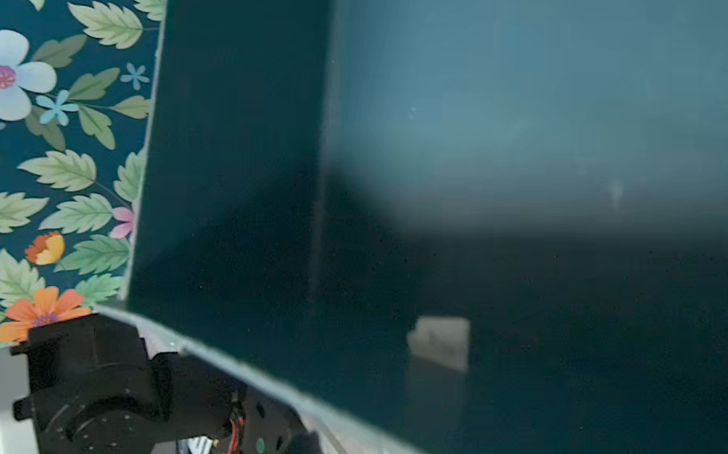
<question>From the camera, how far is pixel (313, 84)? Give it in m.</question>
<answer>0.174 m.</answer>
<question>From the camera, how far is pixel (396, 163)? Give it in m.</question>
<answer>0.157 m.</answer>
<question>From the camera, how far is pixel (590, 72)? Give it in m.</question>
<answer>0.109 m.</answer>
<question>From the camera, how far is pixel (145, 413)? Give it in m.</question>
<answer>0.422 m.</answer>
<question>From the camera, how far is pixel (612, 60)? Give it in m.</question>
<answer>0.106 m.</answer>
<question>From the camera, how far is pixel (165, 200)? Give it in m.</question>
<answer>0.156 m.</answer>
